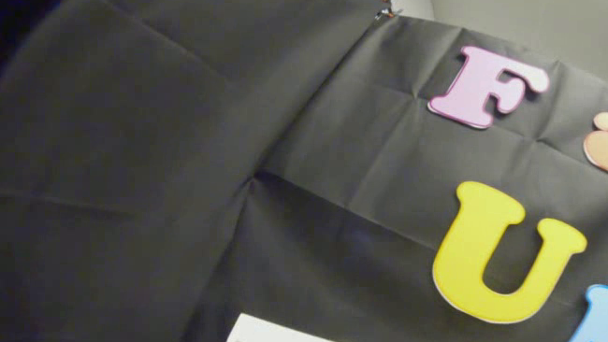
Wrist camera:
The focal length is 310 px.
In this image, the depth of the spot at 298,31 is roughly 818 mm.
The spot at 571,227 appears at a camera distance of 478 mm.
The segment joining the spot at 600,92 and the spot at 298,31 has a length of 967 mm.
